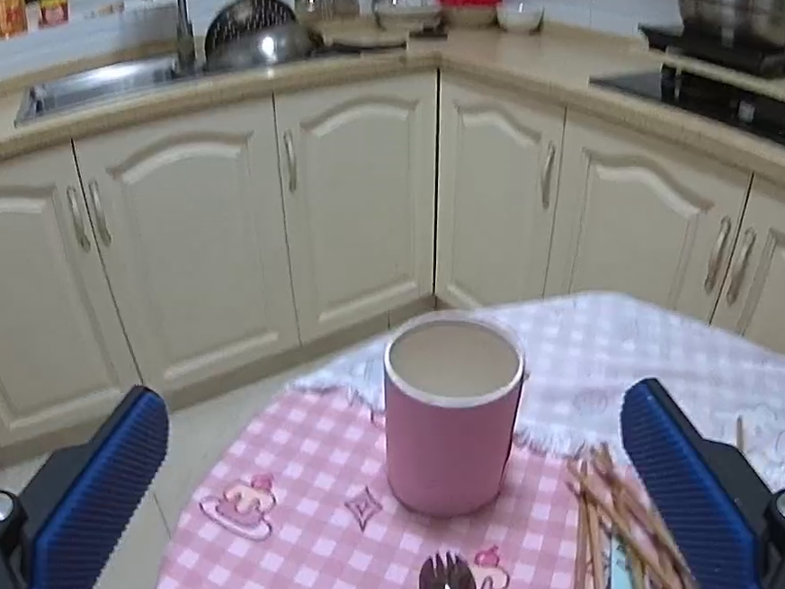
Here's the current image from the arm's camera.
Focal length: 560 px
- Please work out how wide the pink cup seen at (455, 370) is.
- 74 mm
- From this vantage point, how far off is the stove seen at (694, 94)?
- 963 mm
- What depth does the camera see the pink cup seen at (455, 370) at?
- 343 mm
